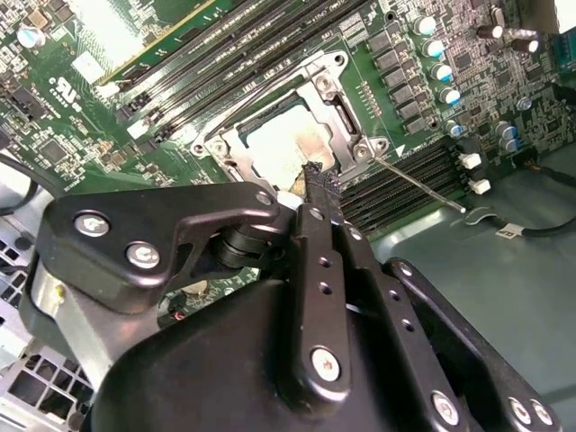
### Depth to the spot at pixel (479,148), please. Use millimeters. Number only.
215

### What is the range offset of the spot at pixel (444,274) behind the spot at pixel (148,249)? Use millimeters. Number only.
132

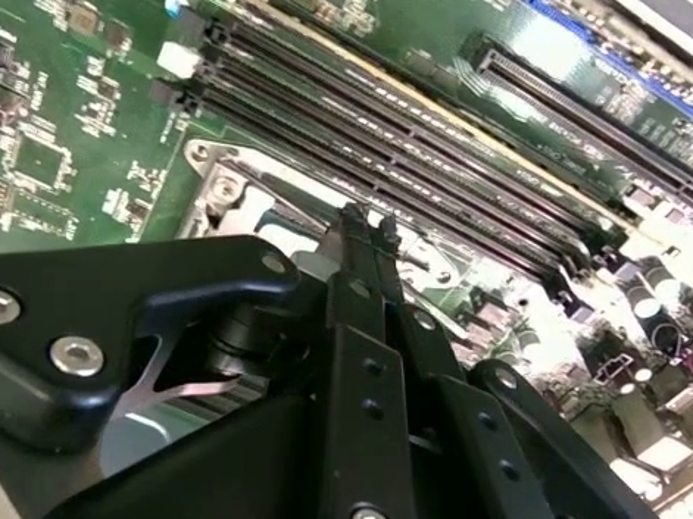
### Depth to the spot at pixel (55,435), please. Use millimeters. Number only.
66

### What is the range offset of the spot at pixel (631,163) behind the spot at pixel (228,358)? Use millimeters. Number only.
71

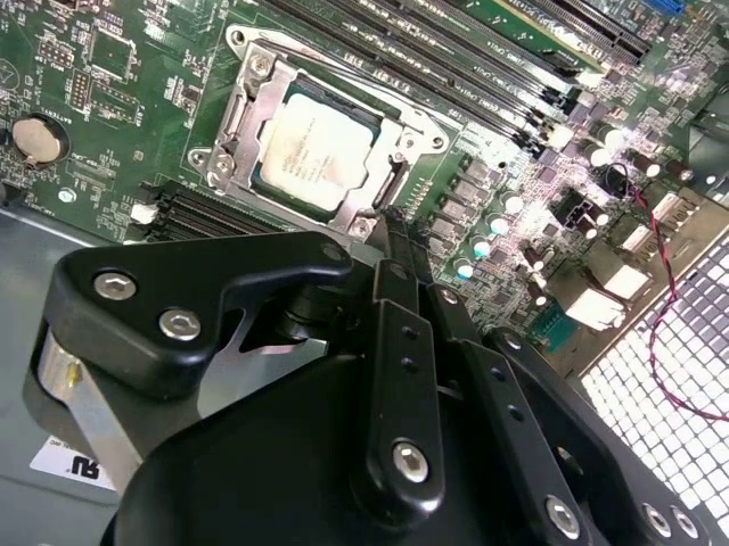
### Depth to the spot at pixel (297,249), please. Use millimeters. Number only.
106

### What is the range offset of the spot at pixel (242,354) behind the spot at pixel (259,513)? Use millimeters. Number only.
45

